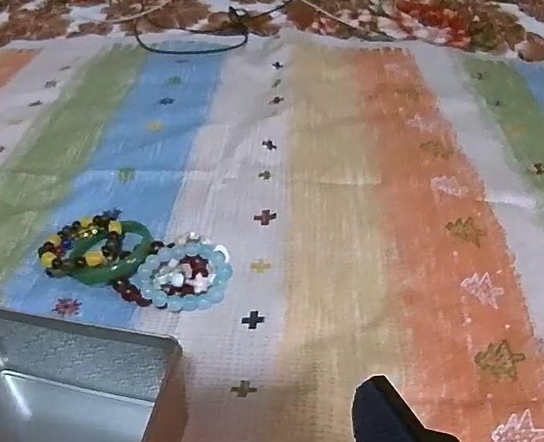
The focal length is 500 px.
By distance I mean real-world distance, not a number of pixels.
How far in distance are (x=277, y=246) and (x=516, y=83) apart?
1.848 feet

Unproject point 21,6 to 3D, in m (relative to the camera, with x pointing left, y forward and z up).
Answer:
(0.531, 0.931, 0.492)

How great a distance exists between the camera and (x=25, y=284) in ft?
1.20

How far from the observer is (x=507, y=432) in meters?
0.28

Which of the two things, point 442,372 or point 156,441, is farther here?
point 442,372

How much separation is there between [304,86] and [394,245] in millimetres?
311

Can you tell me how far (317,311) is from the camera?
1.181ft

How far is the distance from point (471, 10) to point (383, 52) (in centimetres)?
29.1

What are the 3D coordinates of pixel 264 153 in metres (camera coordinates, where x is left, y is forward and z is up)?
(0.007, 0.520, 0.071)

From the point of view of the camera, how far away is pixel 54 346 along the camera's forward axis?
10.79 inches

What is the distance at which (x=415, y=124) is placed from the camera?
23.18 inches

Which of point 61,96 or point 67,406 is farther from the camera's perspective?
point 61,96

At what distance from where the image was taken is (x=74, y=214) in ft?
1.45

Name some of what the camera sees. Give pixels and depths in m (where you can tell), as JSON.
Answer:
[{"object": "green bangle", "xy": [122, 254]}, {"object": "striped cloth", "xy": [408, 250], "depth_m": 0.416}, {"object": "pale blue bead bracelet", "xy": [194, 278]}, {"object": "dark red bead bracelet", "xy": [138, 294]}]

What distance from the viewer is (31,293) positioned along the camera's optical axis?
0.36 m

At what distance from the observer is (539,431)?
0.921 feet

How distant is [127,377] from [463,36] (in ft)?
2.75

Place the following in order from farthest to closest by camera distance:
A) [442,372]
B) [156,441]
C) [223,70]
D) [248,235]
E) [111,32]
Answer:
[111,32], [223,70], [248,235], [442,372], [156,441]
